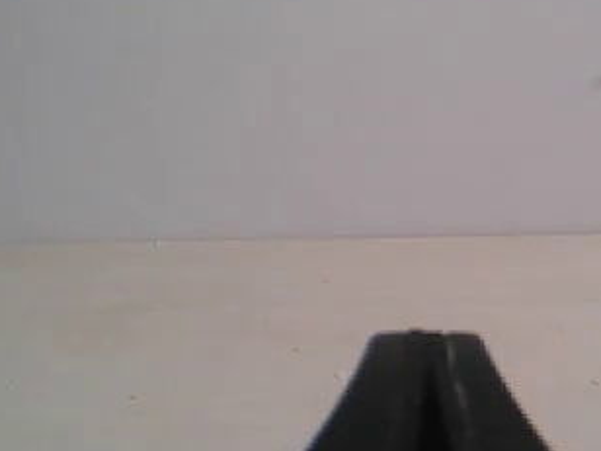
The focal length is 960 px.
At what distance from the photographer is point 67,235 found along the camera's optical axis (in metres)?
0.73

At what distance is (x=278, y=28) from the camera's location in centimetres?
61.9

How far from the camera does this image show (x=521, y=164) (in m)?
0.64

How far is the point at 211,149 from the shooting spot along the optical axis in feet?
2.20

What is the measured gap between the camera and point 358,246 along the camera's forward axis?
68.5cm

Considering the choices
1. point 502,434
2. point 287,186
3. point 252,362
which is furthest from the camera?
point 287,186

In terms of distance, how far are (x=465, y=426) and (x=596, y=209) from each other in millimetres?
593

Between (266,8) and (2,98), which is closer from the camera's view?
(266,8)

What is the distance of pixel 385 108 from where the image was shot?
0.64 m

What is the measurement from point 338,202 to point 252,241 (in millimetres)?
73

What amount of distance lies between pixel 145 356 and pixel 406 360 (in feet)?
1.61

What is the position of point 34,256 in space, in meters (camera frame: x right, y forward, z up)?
(-0.187, 0.723, -0.021)

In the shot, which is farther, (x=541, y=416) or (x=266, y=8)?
(x=266, y=8)

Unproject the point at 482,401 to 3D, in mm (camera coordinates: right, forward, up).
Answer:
(18, 97, -18)

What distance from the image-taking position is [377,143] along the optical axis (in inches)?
25.62

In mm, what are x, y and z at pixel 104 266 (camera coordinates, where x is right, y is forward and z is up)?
(-134, 695, -27)

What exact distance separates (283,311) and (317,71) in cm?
15.7

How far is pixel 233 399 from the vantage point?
0.54 m

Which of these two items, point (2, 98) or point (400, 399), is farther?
point (2, 98)

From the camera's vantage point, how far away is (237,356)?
0.57 m

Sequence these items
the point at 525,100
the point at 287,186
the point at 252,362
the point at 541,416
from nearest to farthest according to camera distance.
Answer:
the point at 541,416, the point at 252,362, the point at 525,100, the point at 287,186

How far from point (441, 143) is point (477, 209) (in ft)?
0.19
